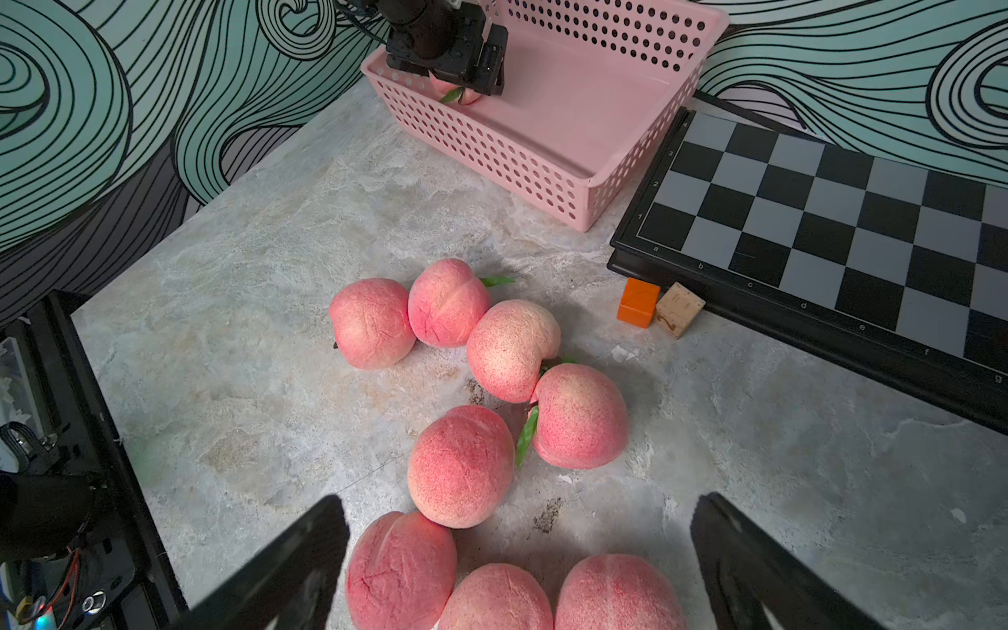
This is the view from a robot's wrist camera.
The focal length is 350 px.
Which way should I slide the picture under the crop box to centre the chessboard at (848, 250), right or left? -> Left.
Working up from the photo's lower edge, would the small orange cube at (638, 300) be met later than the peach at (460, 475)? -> Yes.
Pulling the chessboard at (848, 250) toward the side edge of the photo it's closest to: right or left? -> Right.
